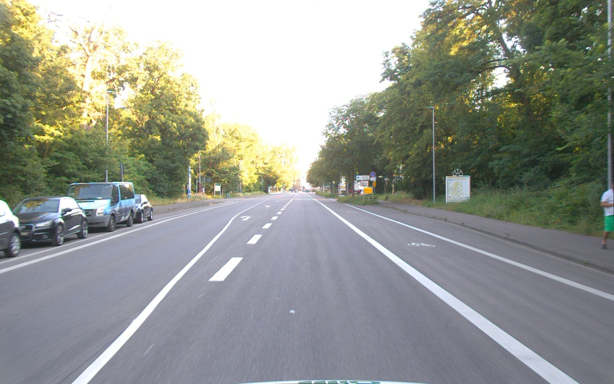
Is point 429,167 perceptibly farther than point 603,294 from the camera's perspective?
Yes

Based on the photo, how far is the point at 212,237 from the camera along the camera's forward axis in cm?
1659

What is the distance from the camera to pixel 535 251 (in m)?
13.7

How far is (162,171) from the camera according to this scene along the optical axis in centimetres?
6355

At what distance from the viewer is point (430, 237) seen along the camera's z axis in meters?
17.0

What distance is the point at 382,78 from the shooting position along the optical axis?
5949cm

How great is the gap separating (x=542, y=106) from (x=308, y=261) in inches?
1316

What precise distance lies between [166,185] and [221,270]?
5450cm

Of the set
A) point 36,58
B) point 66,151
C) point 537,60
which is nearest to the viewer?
point 537,60

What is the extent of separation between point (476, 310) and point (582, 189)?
16969 millimetres

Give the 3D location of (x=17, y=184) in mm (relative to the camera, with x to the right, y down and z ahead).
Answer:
(-17018, -226, 29867)

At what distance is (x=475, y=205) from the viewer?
3251 cm

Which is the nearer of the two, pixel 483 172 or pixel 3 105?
pixel 3 105

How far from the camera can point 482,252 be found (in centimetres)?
1333

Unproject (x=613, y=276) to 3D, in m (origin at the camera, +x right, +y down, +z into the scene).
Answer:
(5.74, 1.59, 9.81)

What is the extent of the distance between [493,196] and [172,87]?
41.7 metres

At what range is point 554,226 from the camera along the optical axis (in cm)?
2072

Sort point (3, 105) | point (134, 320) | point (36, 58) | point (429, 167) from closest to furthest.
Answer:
point (134, 320) < point (3, 105) < point (36, 58) < point (429, 167)

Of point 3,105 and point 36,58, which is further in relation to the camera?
point 36,58

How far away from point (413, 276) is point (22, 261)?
342 inches

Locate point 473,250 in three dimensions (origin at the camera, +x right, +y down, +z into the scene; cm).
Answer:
(424, 154, 1353)

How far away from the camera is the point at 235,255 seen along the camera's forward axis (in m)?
11.7

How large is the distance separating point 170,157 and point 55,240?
163 feet
